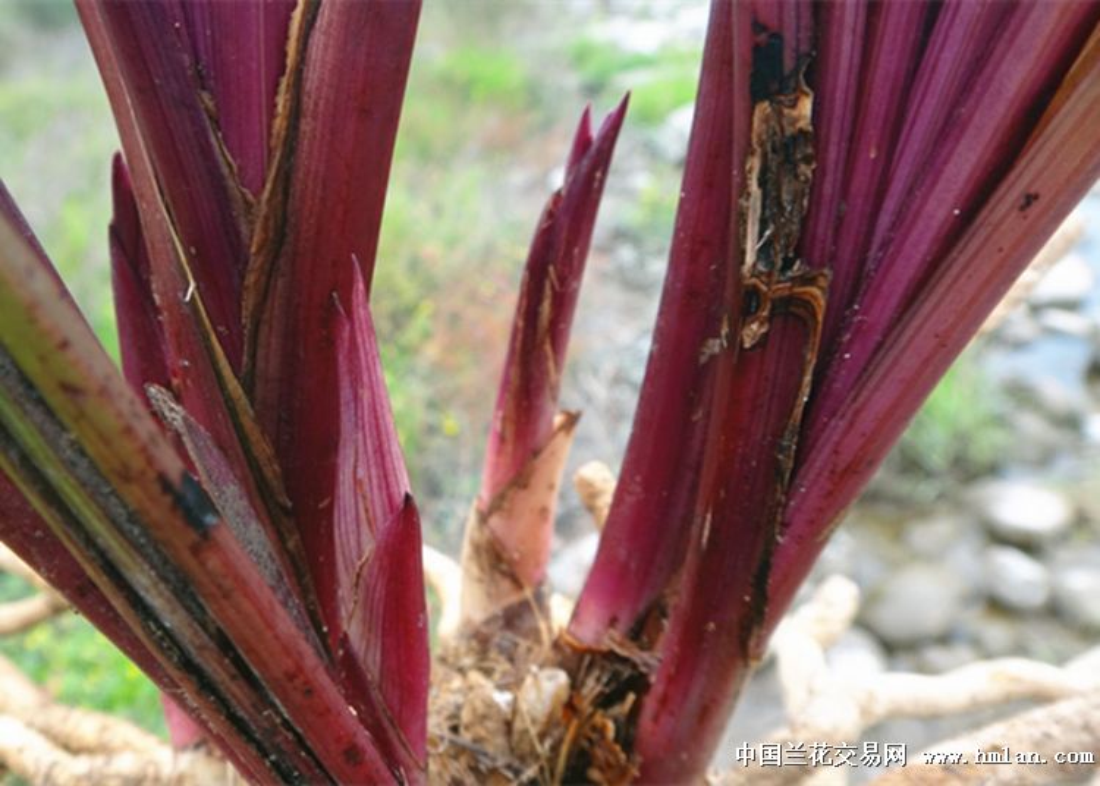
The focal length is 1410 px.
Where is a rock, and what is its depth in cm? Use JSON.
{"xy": [915, 604], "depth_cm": 144.3}
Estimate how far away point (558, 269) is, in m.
0.622
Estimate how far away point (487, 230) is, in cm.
193.6
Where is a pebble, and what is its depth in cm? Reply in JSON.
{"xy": [1023, 512], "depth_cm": 153.6}
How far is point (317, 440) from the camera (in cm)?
56.2
